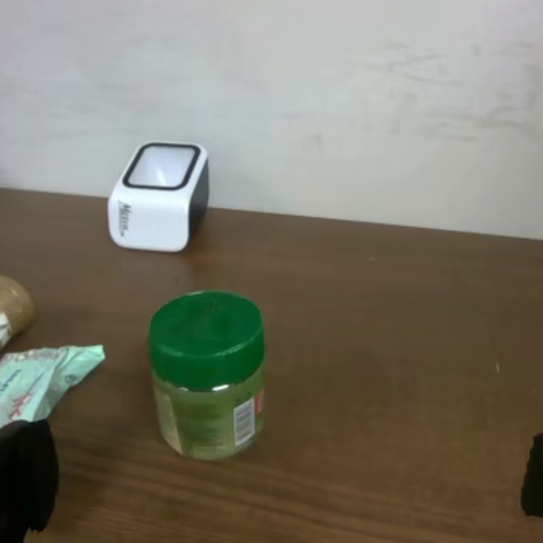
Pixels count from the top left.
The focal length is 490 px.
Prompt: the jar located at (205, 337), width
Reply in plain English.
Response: Close to 6.2 cm.

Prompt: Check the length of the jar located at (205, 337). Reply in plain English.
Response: 10.1 cm, roughly.

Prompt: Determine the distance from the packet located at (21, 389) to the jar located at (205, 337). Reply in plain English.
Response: roughly 12.3 cm

